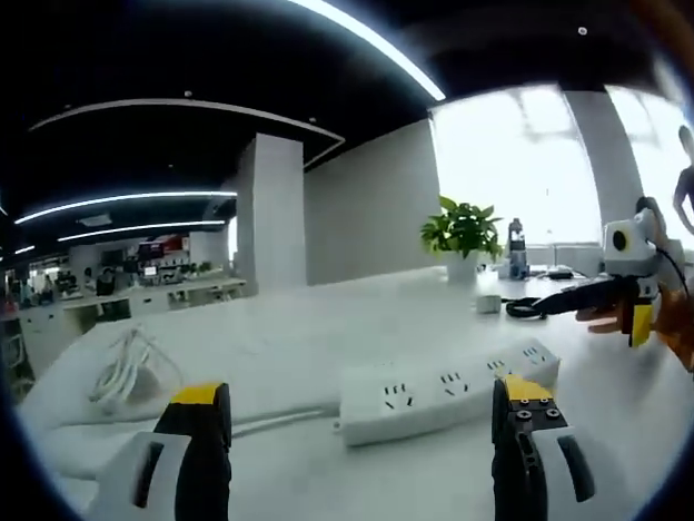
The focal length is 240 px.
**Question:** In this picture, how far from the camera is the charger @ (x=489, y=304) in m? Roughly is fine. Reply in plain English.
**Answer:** From the viewpoint of this photo, the charger @ (x=489, y=304) is 0.40 meters away.

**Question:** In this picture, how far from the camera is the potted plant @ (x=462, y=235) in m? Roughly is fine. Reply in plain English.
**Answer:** From the viewpoint of this photo, the potted plant @ (x=462, y=235) is 0.88 meters away.

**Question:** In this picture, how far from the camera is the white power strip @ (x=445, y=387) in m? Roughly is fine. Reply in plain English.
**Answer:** From the viewpoint of this photo, the white power strip @ (x=445, y=387) is 0.14 meters away.

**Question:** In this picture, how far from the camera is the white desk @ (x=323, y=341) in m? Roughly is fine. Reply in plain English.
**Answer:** From the viewpoint of this photo, the white desk @ (x=323, y=341) is 0.35 meters away.

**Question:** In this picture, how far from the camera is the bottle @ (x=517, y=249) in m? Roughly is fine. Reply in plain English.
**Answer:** From the viewpoint of this photo, the bottle @ (x=517, y=249) is 0.74 meters away.

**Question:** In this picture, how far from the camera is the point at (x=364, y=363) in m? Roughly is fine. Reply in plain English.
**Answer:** From the viewpoint of this photo, the point at (x=364, y=363) is 0.26 meters away.

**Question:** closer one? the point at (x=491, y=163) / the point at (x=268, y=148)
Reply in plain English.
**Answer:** Weighing the point at (x=491, y=163) against the point at (x=268, y=148) for camera distance, the nearer is the point at (x=491, y=163).

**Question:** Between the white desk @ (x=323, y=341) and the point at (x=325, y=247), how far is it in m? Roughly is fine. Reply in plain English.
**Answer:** Between the point at (x=325, y=247) and the white desk @ (x=323, y=341), the distance is 3.33 meters.

